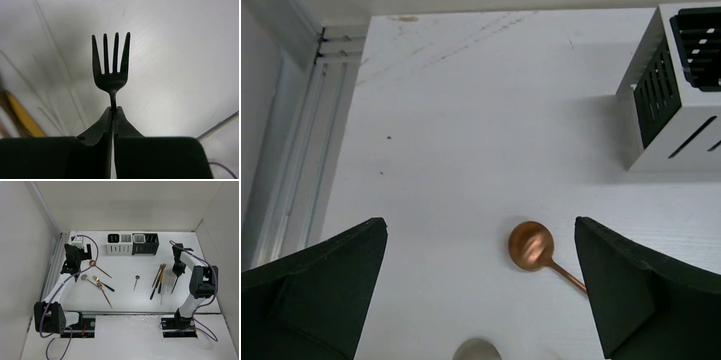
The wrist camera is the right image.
Measured from the camera, the round-bowled copper spoon @ (531,245) is 318 mm away.
Seen from the camera, point (691,167) lies at a depth of 337 mm.
The depth of point (428,97) is 421 mm.
Point (428,49) has a depth from the camera of 453 mm.
The range from the camera to point (583,191) is 352 mm.
Point (315,131) is at a depth of 437 mm.
